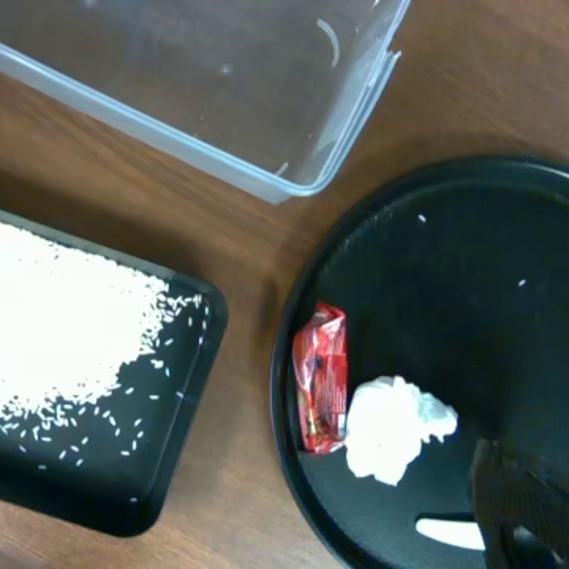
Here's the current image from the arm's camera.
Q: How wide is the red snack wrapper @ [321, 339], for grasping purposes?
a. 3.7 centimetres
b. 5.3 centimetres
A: a.
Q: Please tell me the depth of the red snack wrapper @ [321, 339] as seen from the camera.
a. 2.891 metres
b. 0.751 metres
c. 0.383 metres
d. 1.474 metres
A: c.
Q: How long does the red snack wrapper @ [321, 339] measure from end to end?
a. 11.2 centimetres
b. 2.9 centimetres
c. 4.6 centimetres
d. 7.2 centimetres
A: a.
